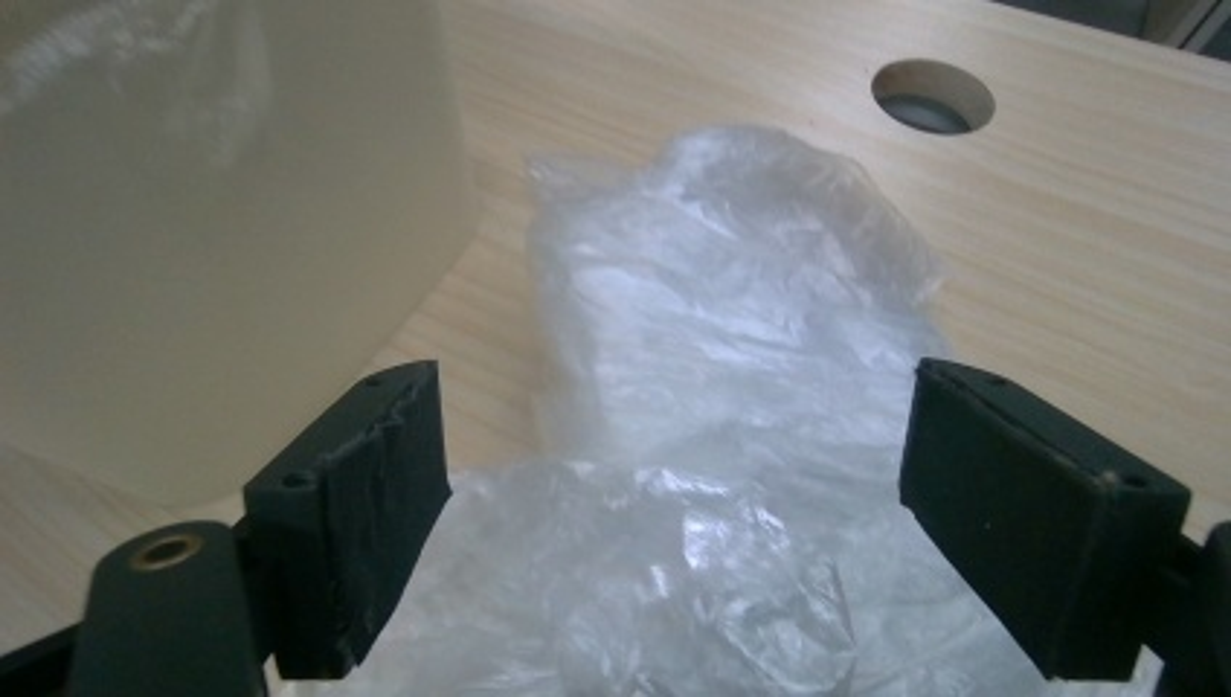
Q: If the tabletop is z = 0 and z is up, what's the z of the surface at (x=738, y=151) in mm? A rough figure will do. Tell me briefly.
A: It's 55 millimetres up.
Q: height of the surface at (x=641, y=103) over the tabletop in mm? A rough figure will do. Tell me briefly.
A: It's 0 millimetres up.
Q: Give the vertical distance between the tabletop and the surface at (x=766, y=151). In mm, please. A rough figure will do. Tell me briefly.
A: It's 51 millimetres up.
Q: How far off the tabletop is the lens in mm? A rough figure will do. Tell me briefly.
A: It's 169 millimetres up.
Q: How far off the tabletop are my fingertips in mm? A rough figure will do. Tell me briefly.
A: The tips are 69 millimetres up.
